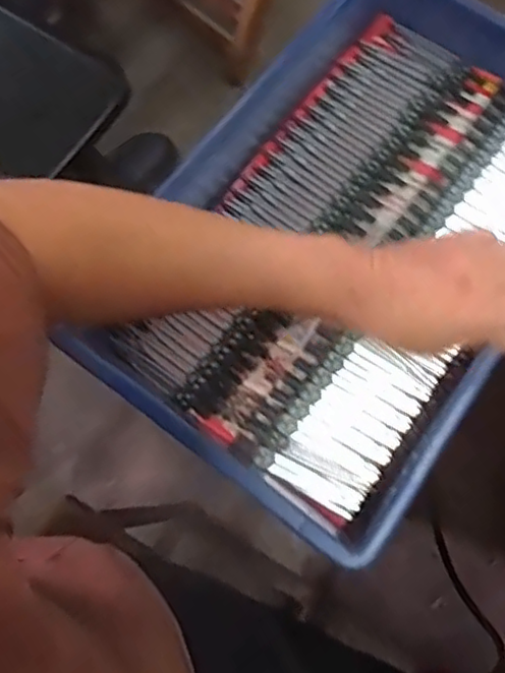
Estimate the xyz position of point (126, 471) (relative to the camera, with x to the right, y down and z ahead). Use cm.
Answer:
(-16.6, 18.5, 100.8)

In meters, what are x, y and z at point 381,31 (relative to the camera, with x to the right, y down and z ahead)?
(0.124, -0.290, 0.575)

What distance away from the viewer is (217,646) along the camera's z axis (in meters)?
0.44

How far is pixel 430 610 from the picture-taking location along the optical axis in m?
0.90

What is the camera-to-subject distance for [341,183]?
542mm

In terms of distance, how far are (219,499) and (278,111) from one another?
2.042 ft

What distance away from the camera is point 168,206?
0.36 meters

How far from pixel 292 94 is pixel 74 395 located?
2.192ft

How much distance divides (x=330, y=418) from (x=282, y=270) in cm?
19.8

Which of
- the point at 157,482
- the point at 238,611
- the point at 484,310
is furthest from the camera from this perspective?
the point at 157,482

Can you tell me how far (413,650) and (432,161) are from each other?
2.175 ft

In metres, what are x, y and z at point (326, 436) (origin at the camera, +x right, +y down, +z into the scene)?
(0.062, 0.074, 0.506)

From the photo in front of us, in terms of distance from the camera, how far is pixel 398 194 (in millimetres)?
546

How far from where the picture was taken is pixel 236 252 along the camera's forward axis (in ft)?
1.11

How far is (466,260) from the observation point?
0.34 meters

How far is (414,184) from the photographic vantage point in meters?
0.55

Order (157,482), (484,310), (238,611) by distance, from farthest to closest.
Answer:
(157,482) > (238,611) > (484,310)

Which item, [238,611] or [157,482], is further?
[157,482]

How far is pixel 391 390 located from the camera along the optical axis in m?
0.51

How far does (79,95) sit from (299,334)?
0.940 feet

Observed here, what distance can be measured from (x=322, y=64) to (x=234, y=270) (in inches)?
12.55

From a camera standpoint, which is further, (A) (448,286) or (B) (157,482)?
(B) (157,482)
